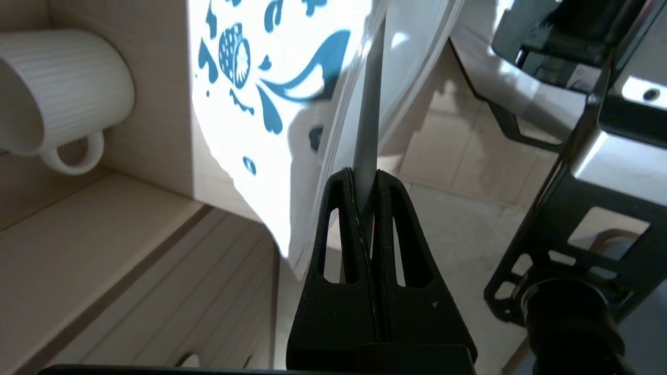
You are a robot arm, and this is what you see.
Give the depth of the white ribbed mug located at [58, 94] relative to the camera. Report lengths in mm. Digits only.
259
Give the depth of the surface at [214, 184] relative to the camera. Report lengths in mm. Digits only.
363
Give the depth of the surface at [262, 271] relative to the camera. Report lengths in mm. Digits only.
1375
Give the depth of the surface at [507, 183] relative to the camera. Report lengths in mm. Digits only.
1024
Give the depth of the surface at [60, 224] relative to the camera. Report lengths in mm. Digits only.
318
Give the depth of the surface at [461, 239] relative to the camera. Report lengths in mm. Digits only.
1176
